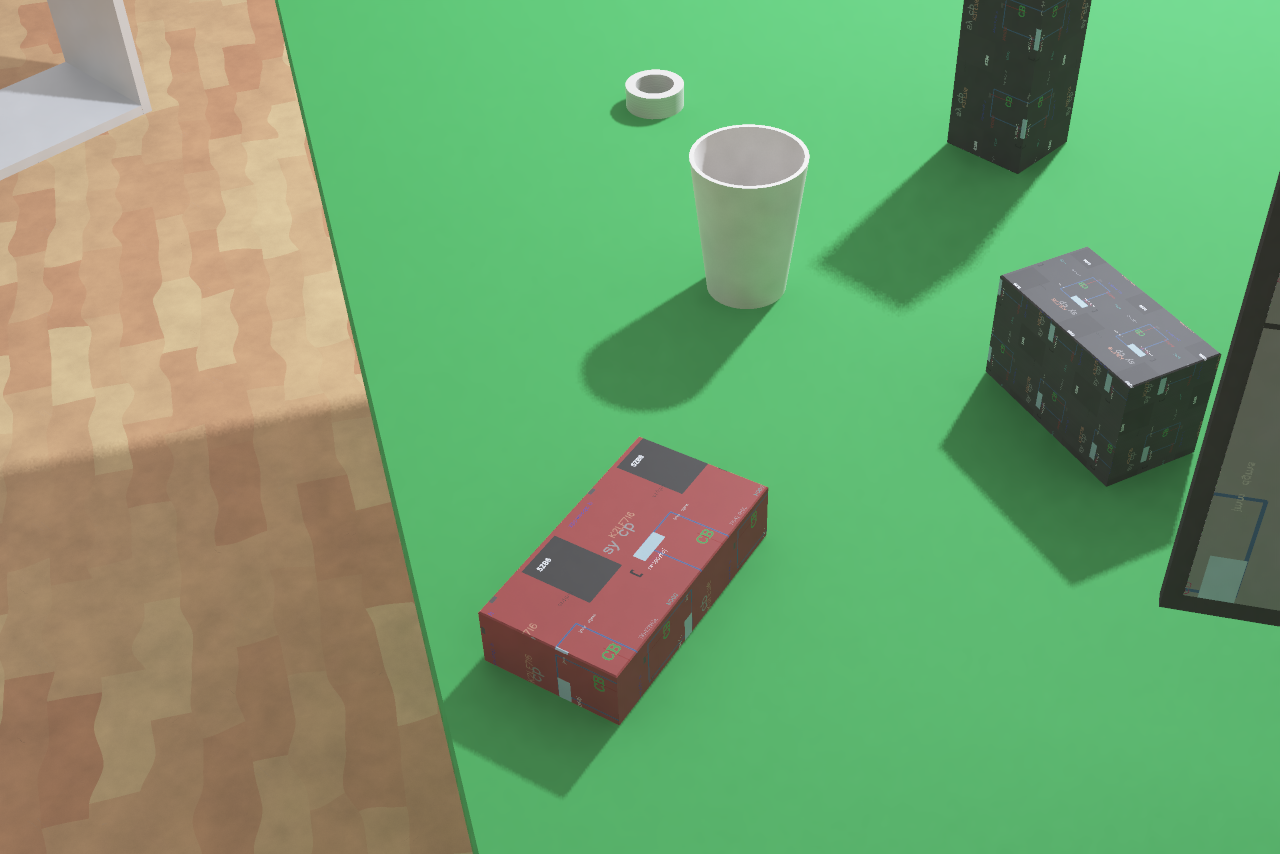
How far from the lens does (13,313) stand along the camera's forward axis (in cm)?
218.3

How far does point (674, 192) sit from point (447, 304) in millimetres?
212

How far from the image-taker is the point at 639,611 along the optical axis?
82.8cm

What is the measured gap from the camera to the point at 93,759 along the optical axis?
1.60m

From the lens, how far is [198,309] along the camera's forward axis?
7.146 feet

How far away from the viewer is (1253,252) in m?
1.12

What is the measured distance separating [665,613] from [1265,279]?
13.84 inches

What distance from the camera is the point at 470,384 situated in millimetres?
1035

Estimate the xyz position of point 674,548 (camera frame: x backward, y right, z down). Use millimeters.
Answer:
(-862, 19, 67)

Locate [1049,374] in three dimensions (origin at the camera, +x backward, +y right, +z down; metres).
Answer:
(-0.963, 0.252, -0.032)

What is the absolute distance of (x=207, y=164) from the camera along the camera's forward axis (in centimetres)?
246.3

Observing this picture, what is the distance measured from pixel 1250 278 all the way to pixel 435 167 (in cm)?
75.3

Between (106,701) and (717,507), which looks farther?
(106,701)

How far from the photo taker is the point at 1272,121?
1255 mm

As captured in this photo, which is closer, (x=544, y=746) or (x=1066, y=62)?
(x=544, y=746)

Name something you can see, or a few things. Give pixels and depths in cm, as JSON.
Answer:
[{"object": "box", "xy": [1100, 364], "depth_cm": 91.2}, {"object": "cup", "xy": [748, 215], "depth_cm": 102.6}]

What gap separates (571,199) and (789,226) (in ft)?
0.71

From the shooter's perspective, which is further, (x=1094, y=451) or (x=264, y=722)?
(x=264, y=722)
